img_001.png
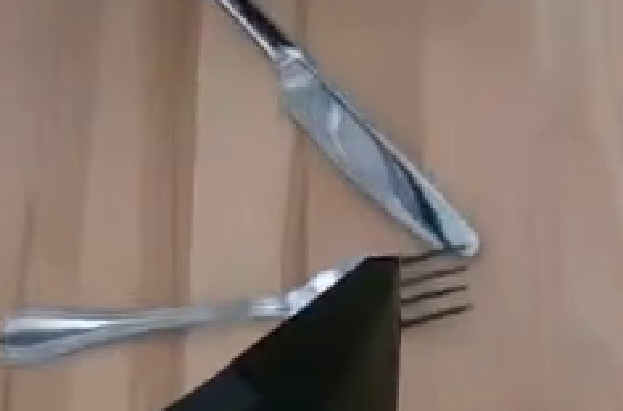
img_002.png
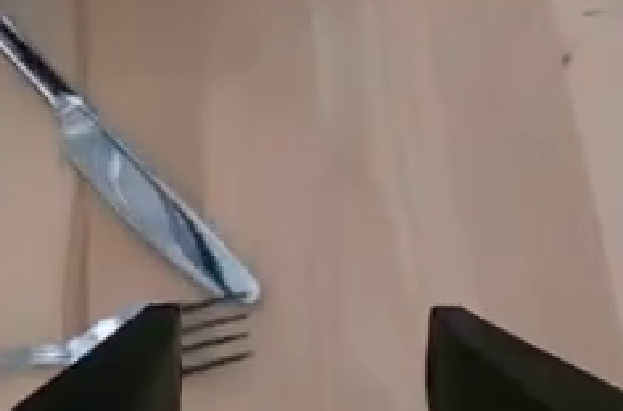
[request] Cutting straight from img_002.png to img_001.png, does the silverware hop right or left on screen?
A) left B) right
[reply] B) right
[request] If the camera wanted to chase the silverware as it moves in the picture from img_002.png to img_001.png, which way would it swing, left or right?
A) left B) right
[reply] B) right
